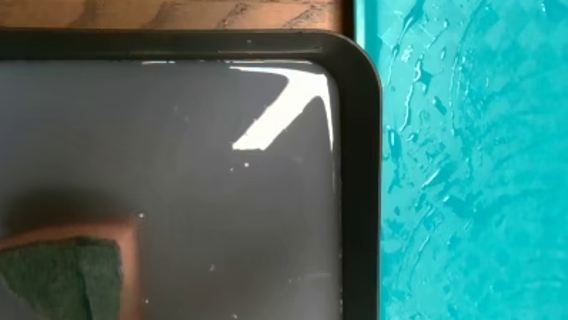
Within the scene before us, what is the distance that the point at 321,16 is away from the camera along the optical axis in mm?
216

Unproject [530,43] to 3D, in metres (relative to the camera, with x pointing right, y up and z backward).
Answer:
(0.125, 0.059, -0.229)

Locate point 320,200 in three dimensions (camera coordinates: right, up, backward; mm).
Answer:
(18, -20, -221)

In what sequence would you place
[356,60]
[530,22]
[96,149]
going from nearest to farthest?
[356,60], [96,149], [530,22]

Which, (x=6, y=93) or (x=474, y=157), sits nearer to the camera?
(x=6, y=93)

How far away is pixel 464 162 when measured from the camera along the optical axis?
23.1 cm

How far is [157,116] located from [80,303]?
0.271 ft

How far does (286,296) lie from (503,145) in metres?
0.14

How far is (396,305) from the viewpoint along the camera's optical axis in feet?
0.77

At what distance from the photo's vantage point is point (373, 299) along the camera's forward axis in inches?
8.23

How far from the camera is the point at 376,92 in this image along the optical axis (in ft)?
0.60

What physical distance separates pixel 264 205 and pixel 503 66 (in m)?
0.14

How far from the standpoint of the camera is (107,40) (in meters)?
0.19

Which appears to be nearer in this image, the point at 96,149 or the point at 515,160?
the point at 96,149

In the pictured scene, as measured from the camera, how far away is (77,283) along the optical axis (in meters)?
0.19

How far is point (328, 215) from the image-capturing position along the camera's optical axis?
0.22 meters

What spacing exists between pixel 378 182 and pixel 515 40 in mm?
109

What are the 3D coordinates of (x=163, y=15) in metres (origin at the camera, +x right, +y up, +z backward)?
(-0.050, 0.061, -0.207)

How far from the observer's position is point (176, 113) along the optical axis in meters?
0.21

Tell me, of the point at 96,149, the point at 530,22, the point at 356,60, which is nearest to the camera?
the point at 356,60

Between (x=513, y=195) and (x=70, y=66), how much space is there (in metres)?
0.22

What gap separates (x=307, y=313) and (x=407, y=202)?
0.247 feet
